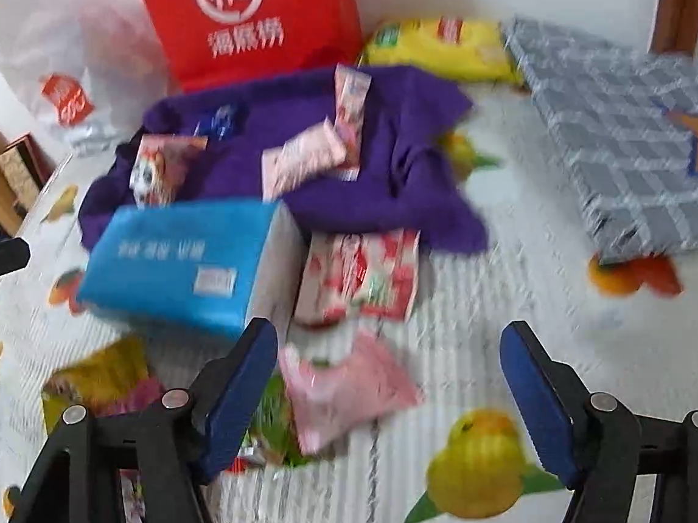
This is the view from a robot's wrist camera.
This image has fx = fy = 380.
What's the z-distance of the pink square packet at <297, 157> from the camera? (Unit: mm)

Maybe 304 mm.

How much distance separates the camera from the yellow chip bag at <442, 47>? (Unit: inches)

Maybe 15.0 in.

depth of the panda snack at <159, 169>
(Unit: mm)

The depth is 293 mm.

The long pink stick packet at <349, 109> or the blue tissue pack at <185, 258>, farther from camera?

the long pink stick packet

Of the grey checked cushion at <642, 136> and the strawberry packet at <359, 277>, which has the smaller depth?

the strawberry packet

